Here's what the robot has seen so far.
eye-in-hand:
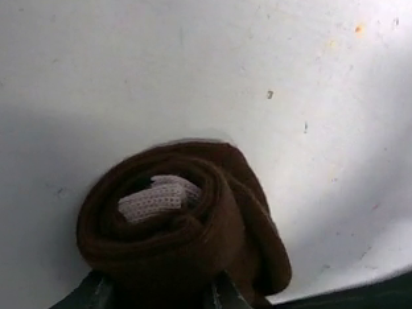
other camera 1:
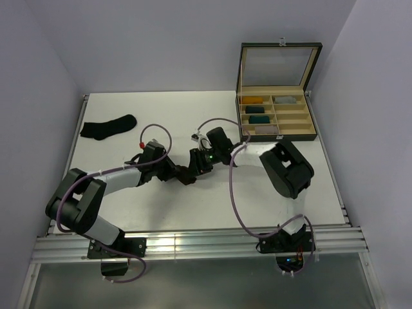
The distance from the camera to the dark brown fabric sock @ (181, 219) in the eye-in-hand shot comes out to 12.7 cm.
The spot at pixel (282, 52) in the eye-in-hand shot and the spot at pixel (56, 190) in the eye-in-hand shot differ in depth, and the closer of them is the spot at pixel (56, 190) in the eye-in-hand shot.
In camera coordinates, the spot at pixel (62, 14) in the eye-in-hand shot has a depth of 12.0 cm.
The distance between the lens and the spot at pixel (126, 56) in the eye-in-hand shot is 13.5 cm.
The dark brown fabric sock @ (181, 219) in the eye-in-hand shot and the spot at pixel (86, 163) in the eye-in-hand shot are 3.2 cm apart.
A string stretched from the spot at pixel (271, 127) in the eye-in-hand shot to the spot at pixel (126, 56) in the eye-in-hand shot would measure 6.3 cm.
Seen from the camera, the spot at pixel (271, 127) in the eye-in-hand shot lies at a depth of 17.9 cm.
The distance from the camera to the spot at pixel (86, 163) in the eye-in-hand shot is 13.9 cm.
